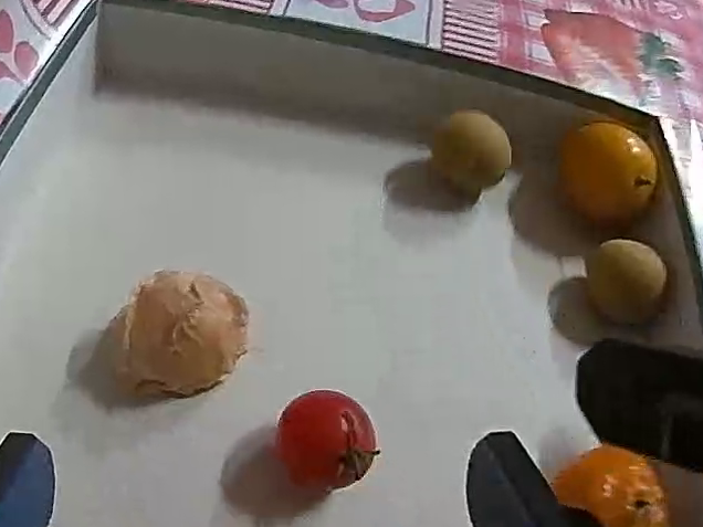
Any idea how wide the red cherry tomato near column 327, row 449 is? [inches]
0.9

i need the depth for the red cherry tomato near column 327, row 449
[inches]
5.7

